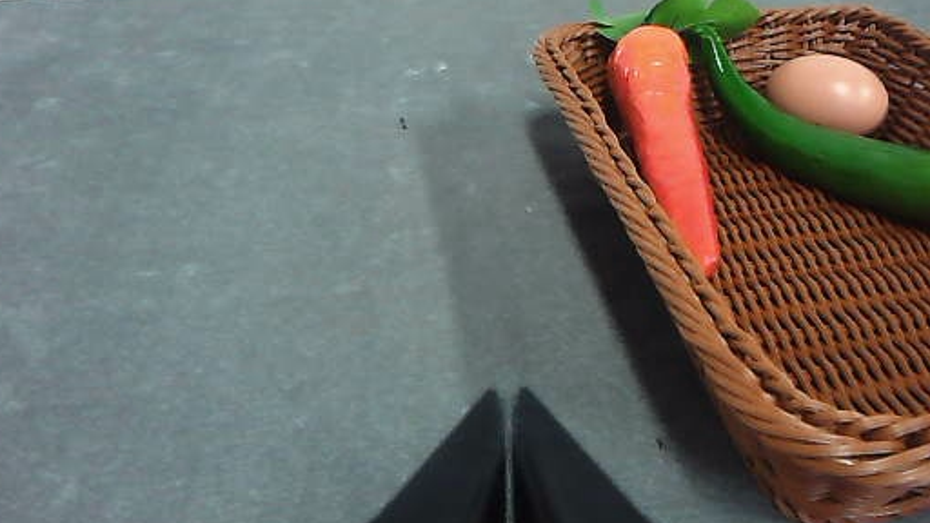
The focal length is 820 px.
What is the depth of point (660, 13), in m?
0.422
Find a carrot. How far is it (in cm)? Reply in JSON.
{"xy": [651, 86], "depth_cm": 37.9}
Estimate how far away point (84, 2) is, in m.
0.668
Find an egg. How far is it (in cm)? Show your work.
Position in the image: (825, 89)
Endpoints: (772, 74), (887, 106)
Span in pixels = √((887 − 772)² + (106 − 74)²) = 119 px
Physical span ≈ 5.7 cm
Depth = focal length × physical span ÷ span in pixels = 820 × 5.7 ÷ 119 = 39.3 cm
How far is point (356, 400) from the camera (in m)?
0.294
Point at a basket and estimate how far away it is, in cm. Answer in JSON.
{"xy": [885, 362], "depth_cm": 28.9}
